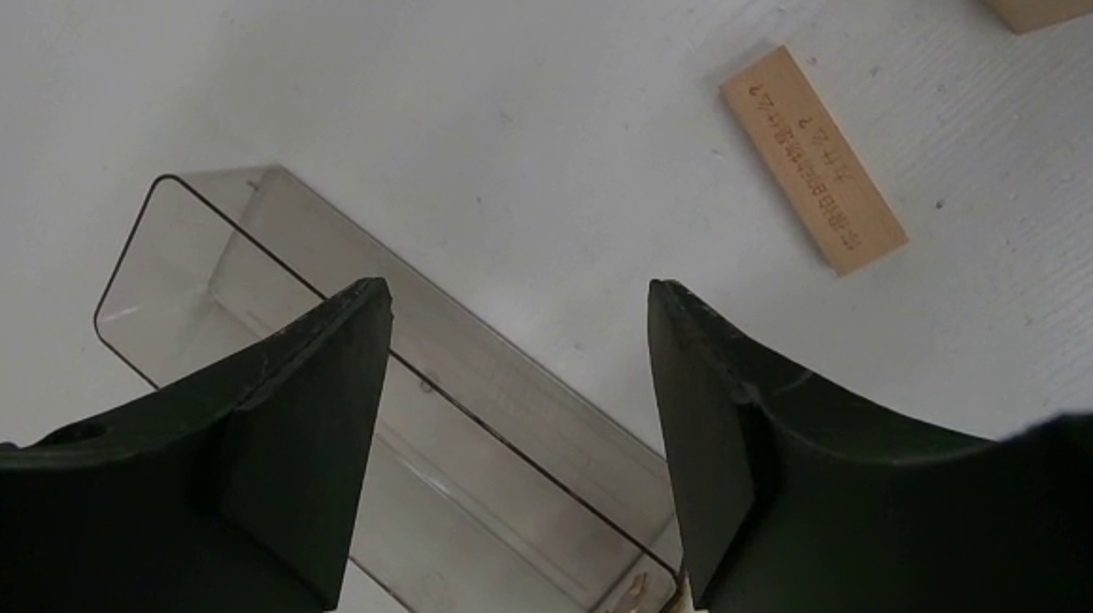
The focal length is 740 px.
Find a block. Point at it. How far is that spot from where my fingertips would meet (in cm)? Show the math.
Where the fingertips would meet: at (512, 294), depth ≈ 14.9 cm
Block: at (827, 185), depth ≈ 23.7 cm
Ahead = object depth − fingertip depth = 23.7 − 14.9 = 8.8 cm
Right of the fingertips ≈ 9.8 cm
Down from the fingertips ≈ -2.5 cm
Distance = √(ahead² + right² + down²) = √(8.8² + 9.8² + (-2.5)²) = 13.4 cm
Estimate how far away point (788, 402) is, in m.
0.082
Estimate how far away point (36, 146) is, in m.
0.356
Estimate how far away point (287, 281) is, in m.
0.322
